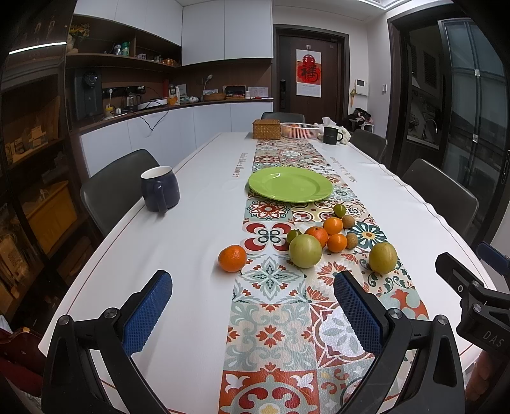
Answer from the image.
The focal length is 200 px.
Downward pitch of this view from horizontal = 31 degrees
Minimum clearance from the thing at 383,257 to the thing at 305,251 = 0.079 metres
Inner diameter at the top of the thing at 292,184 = 0.191 metres
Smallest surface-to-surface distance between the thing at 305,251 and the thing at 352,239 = 0.068 metres
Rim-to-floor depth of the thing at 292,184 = 0.016 metres
